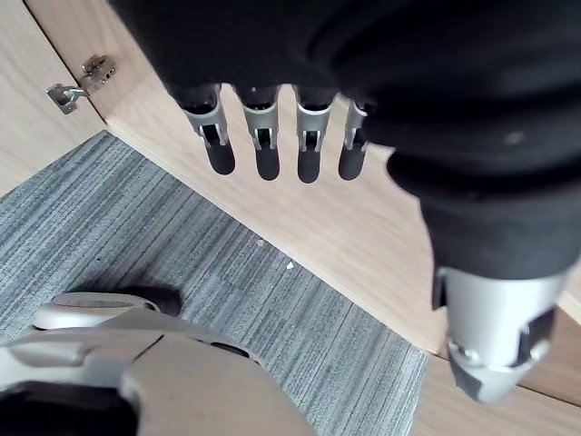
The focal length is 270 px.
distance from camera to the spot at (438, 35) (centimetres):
4
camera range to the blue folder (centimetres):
Not in frame
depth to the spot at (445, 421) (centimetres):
52
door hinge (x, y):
(96, 74)
